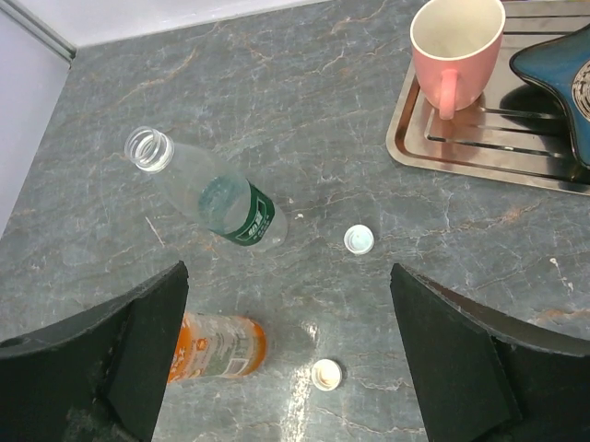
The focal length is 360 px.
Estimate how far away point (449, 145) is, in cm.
40.8
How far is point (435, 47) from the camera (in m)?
0.38
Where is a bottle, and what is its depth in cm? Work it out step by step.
Position in the image: (201, 184)
Endpoints: (188, 217), (223, 161)
Size in the image = sqrt((223 - 188)^2 + (217 - 161)^2) = 66 px
Real size: about 5.9 cm
Depth = focal length * real size / size in the image = 360 * 5.9 / 66 = 32.2 cm
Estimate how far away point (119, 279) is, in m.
0.53
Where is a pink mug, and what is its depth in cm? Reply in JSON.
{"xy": [455, 34], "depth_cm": 36.9}
